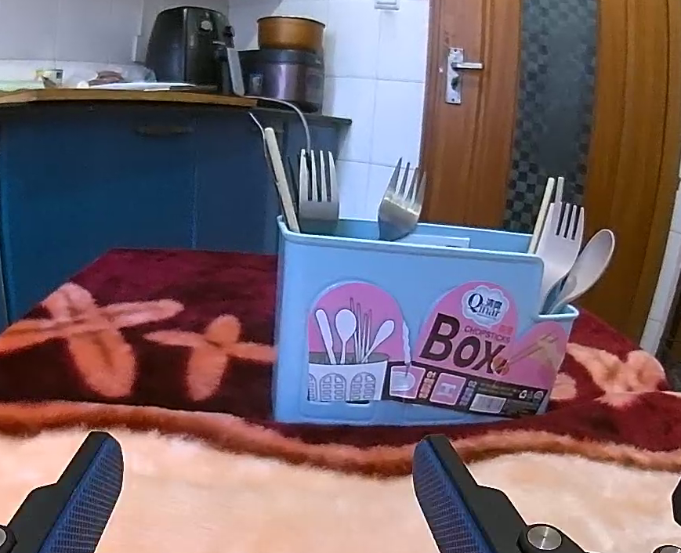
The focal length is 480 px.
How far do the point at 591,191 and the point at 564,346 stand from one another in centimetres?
127.5

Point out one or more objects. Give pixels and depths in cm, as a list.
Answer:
- blanket-covered worktop (284, 528): 18.2 cm
- spoon (589, 262): 29.9 cm
- blue utensil box (413, 324): 25.4 cm

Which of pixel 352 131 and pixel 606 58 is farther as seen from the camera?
pixel 352 131

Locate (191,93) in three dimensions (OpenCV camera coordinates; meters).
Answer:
(-0.290, -0.376, 0.899)

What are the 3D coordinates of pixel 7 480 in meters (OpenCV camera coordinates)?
(-0.151, 0.093, 0.170)

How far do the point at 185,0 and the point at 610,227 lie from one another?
1.579m

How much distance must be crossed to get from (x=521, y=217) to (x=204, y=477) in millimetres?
1411

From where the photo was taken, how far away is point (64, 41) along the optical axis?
104.9 cm

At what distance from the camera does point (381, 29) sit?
148.9cm

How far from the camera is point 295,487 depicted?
0.207m

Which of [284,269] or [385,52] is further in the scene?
[385,52]

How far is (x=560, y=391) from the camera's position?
0.353 m

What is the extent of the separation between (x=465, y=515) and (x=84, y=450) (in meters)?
0.082

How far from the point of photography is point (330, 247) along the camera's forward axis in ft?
0.779

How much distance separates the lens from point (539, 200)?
1.405 metres

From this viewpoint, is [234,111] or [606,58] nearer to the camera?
[234,111]

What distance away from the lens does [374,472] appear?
22.4 centimetres

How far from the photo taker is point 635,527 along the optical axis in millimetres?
190
